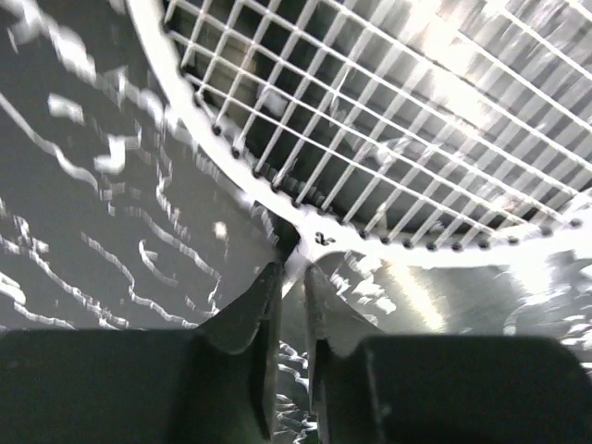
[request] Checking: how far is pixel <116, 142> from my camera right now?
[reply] Depth: 12.6 cm.
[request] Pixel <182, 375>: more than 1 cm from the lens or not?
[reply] Yes
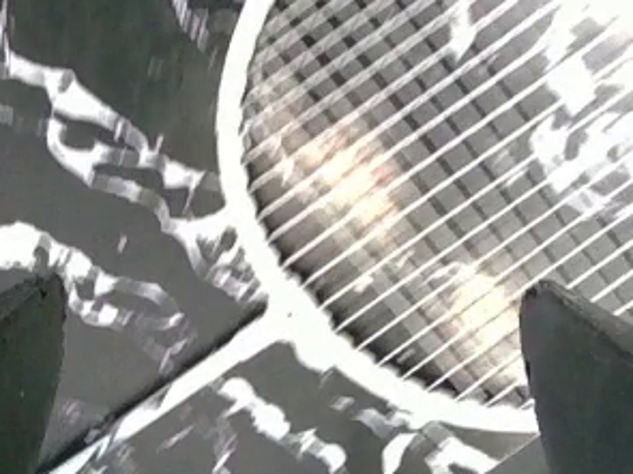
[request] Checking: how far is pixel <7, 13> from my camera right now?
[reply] Depth: 27.4 cm.
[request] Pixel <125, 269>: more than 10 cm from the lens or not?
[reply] Yes
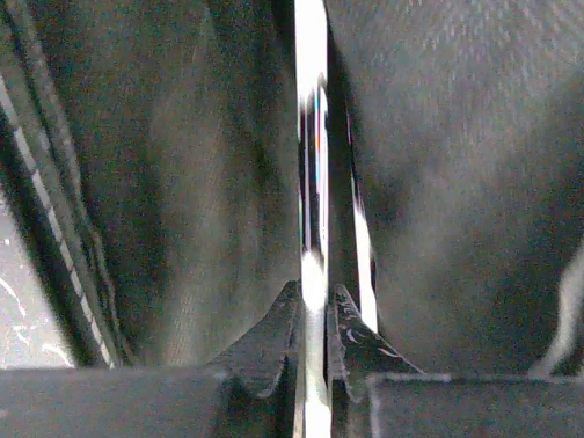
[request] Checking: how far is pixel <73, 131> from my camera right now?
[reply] Depth: 18.2 cm.
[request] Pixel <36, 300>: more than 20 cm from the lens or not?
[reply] Yes
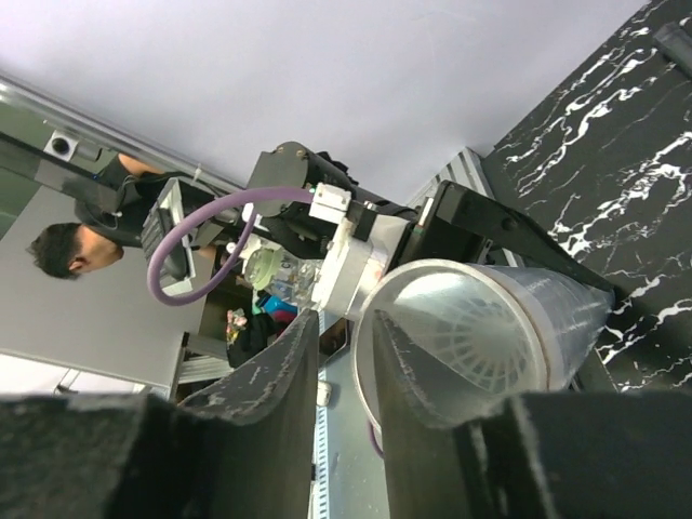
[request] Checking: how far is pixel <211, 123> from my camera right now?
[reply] Depth: 69.3 cm.
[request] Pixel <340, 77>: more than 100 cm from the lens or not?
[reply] No
